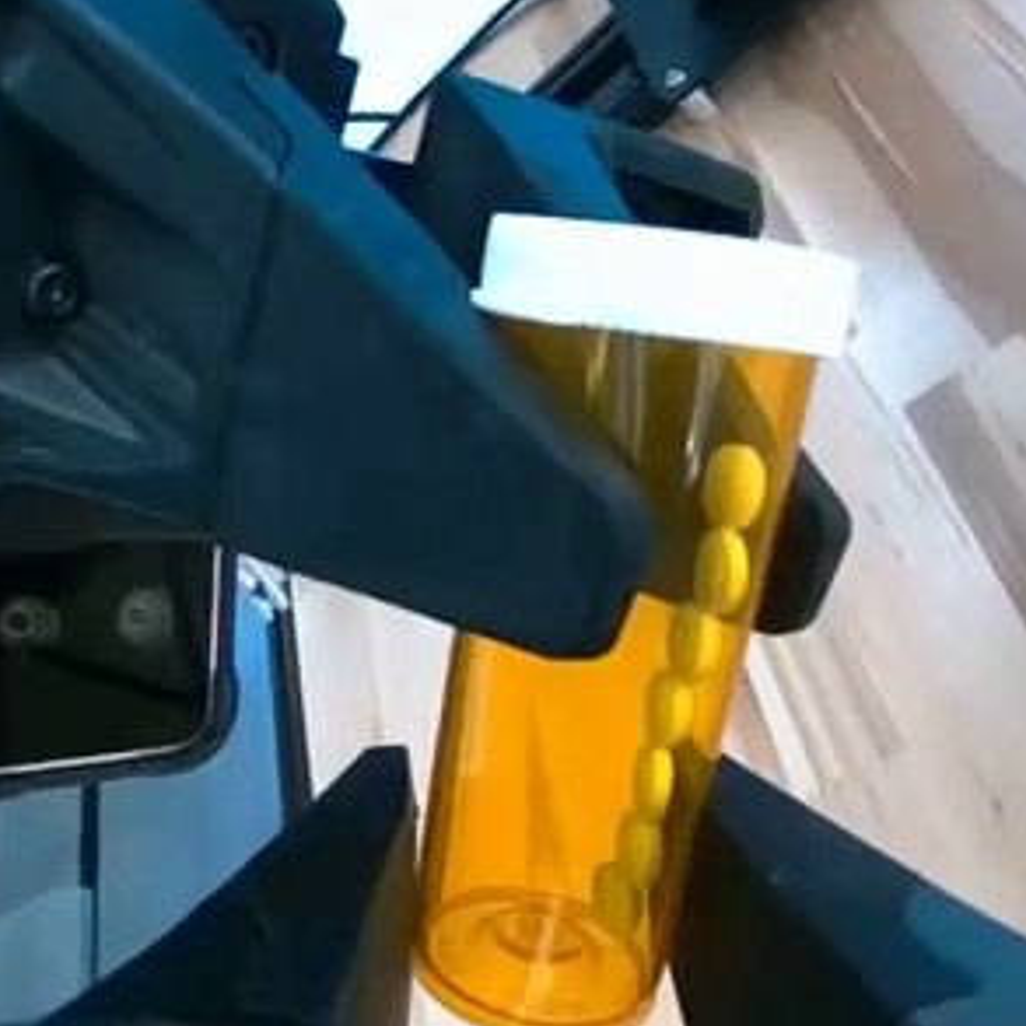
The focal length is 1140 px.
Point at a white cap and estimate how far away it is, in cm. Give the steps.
Location: (579, 274)
Edges: (485, 260), (854, 306)
Size in pixels = sqrt((854 - 485)^2 + (306 - 260)^2) = 372 px
Physical size: about 2.7 cm
Distance from the camera = focal length * physical size / size in pixels = 1140 * 2.7 / 372 = 8.3 cm
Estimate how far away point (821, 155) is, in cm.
46.1
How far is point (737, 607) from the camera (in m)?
0.09
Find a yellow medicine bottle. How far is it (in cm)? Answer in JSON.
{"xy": [674, 327], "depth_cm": 8.3}
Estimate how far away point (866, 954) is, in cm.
6.6
